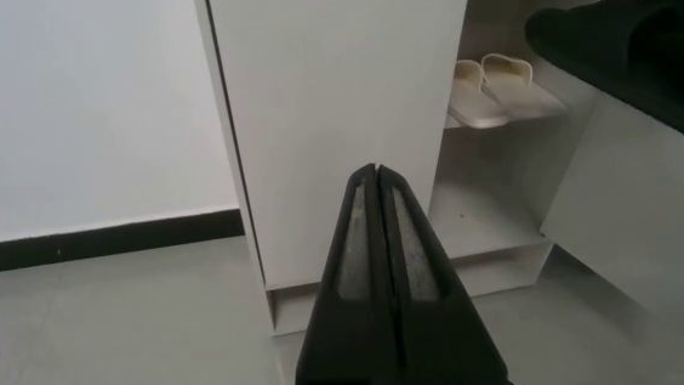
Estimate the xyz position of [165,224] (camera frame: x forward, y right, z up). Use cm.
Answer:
(90.2, -40.1, -7.1)

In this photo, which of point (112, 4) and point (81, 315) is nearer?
point (112, 4)

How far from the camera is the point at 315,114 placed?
0.478 meters

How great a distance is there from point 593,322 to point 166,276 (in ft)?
2.982

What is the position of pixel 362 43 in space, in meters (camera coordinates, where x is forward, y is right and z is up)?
(0.439, 0.022, 0.165)

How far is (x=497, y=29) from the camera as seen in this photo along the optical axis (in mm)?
792

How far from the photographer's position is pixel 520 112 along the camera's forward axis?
620 millimetres

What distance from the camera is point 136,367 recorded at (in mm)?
730

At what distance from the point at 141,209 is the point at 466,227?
27.25 inches

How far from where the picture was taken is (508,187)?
0.862 metres

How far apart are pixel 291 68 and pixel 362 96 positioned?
0.092m

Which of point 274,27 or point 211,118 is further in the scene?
point 211,118

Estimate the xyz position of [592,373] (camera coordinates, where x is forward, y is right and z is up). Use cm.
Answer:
(72.6, 46.5, -33.6)

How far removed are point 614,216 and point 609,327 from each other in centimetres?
31.1

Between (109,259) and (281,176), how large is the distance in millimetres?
623

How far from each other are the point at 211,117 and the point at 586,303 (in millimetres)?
865

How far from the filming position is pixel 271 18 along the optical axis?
0.399 meters

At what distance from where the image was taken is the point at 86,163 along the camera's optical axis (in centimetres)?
78.3

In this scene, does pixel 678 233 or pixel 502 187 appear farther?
pixel 502 187

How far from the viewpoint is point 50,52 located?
0.656 meters

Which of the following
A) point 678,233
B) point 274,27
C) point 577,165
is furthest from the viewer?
point 577,165

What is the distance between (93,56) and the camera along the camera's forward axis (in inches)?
26.48

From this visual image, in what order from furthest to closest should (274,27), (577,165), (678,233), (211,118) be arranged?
(211,118)
(577,165)
(678,233)
(274,27)
